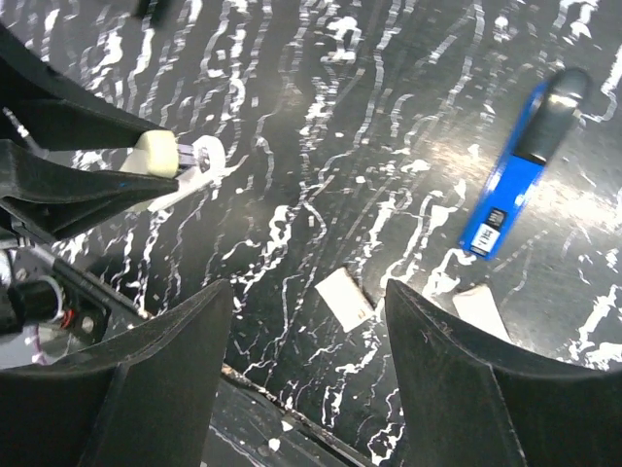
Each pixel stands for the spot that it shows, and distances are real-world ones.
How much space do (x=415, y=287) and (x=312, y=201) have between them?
0.131 m

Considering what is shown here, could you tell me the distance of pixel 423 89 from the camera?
1.112ft

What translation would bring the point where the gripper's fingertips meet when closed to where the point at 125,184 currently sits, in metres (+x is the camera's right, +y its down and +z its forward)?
(-0.102, -0.049, 0.063)

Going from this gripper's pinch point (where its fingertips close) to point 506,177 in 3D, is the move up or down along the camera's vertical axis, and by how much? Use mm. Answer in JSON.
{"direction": "up", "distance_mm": 64}

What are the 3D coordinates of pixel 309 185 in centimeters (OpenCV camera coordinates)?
(-0.2, -5.3, 38.8)

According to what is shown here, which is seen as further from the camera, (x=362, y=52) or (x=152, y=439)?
(x=362, y=52)

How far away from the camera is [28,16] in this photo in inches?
20.72

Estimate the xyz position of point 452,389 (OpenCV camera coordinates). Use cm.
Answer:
(3.0, 3.2, 7.9)

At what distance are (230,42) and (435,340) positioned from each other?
413 mm

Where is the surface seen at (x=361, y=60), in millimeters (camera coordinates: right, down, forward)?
(47, -166, 358)

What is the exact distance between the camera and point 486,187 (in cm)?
32.4

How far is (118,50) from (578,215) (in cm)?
53.1

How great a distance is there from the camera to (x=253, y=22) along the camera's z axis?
0.397 metres

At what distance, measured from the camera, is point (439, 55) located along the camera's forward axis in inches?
13.05

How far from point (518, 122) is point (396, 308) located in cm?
25.9

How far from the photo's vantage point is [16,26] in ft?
1.766

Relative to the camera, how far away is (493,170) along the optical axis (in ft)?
1.057

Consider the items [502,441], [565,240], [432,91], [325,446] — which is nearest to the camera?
[502,441]

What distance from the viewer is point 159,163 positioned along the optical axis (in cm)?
23.0

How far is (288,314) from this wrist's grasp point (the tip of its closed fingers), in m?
0.269

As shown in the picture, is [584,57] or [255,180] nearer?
[584,57]

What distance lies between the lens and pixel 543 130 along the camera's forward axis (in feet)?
0.853

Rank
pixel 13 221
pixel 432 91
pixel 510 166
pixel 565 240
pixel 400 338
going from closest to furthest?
pixel 400 338
pixel 13 221
pixel 510 166
pixel 565 240
pixel 432 91

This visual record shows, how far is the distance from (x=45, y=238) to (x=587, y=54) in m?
0.397

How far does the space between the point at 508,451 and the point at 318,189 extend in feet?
1.097

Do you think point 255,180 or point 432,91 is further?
point 255,180

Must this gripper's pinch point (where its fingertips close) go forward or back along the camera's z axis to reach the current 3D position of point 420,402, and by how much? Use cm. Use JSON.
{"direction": "back", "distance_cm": 4.6}
